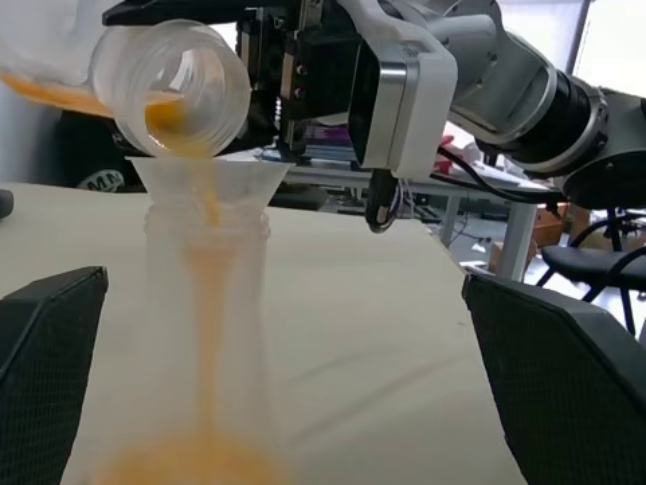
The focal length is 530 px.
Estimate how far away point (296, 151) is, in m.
0.229
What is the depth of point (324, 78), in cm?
20.5
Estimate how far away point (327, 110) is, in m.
0.214
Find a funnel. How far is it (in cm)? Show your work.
Pixel: (246, 184)
Edge pixels: (141, 179), (277, 187)
Span in pixels = sqrt((277 - 141)**2 + (187 - 179)**2) = 136 px
Real span ~ 4.6 cm
Distance from the camera = focal length * real span / span in pixels = 530 * 4.6 / 136 = 17.9 cm
